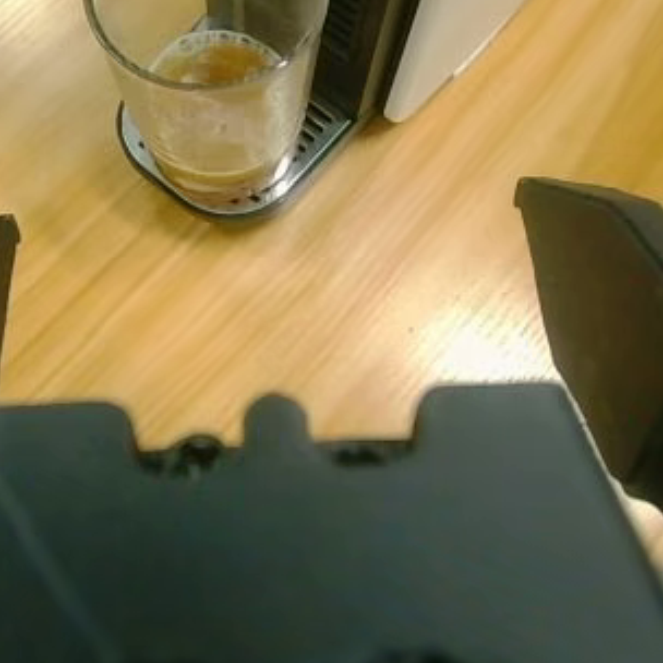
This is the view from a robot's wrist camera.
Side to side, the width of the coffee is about 4 centimeters.
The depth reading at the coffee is 20 centimeters.
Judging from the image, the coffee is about 6 centimeters long.
